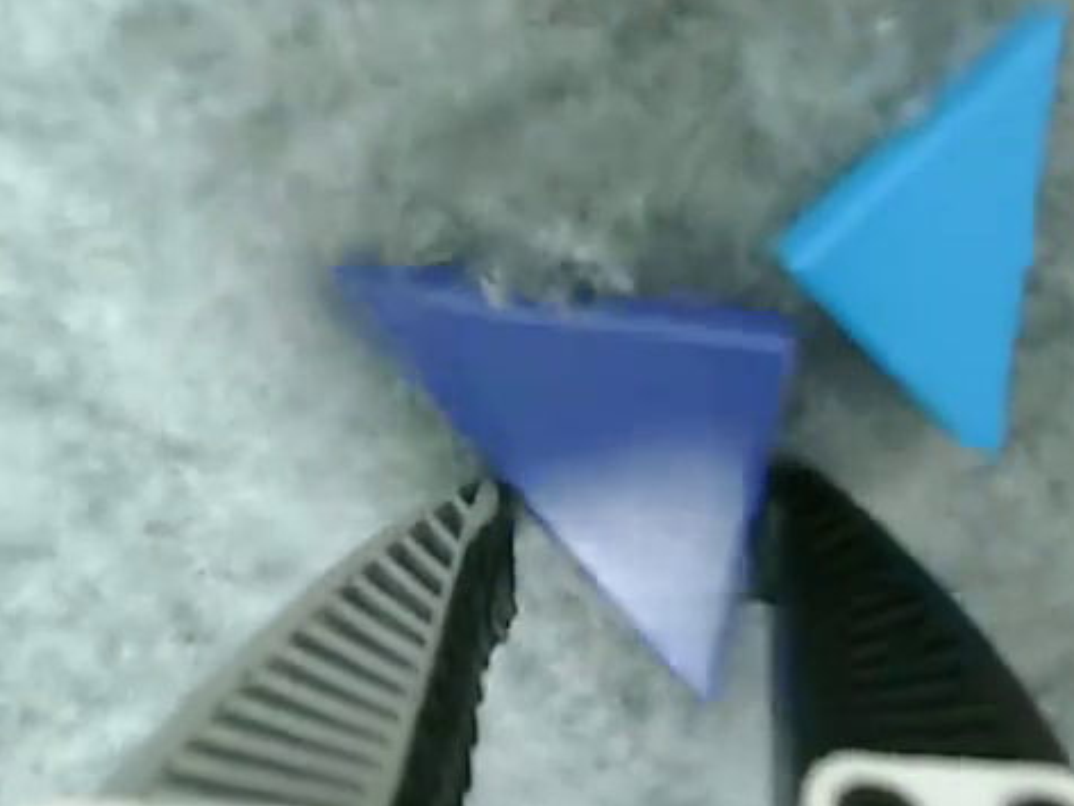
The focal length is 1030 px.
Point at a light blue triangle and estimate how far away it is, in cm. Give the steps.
Pixel: (913, 253)
Opposite edges: (823, 198), (1034, 229)
Apparent size = √((1034 - 823)² + (229 - 198)²) = 213 px
Real size ≈ 2.1 cm
Depth = focal length · real size / apparent size = 1030 · 2.1 / 213 = 10.2 cm
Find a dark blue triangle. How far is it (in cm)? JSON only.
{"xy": [625, 416], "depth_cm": 11.0}
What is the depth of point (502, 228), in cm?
11.1
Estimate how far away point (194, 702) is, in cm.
8.5
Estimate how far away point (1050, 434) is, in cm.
12.1
